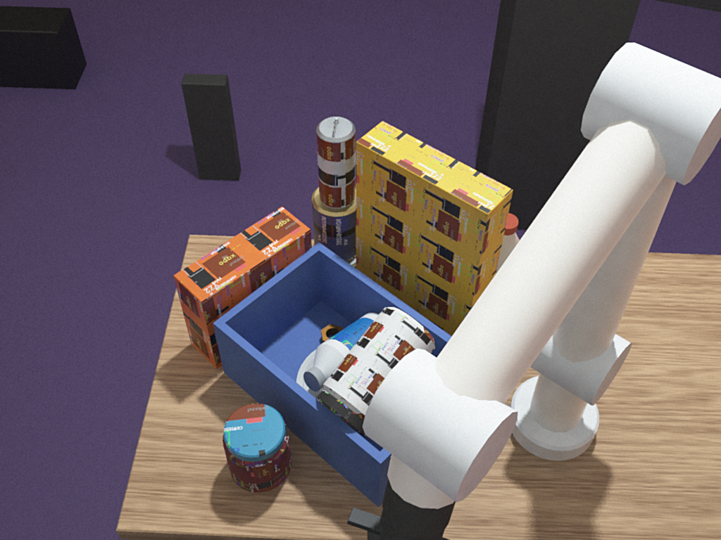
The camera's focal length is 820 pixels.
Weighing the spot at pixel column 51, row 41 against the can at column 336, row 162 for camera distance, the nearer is the can at column 336, row 162.
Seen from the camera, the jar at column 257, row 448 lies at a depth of 99.8 cm.
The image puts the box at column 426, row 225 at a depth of 108.1 cm.
